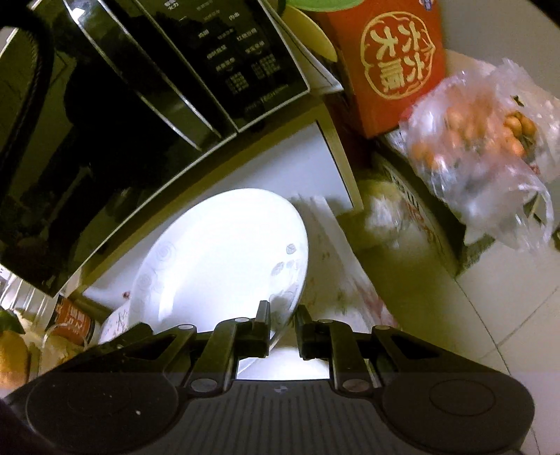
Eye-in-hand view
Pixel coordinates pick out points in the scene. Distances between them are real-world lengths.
Q: how far the point at 361,235 from the point at 366,181
Roughly is fine.
A: 117 mm.
Q: Depth of the point at 310,40 from the viewer? Roughly is fine.
A: 207 mm.
Q: does the point at 186,217 sit closer to the lens than the point at 361,235 does
A: Yes.
Q: Need depth of the point at 389,71 from the camera. Roughly is fine.
A: 331 mm.
Q: Say the depth of the point at 474,320. Roughly is fine.
A: 391 mm.
Q: From this vantage point, how far off is the point at 403,279? Roughly is fine.
A: 514 mm.
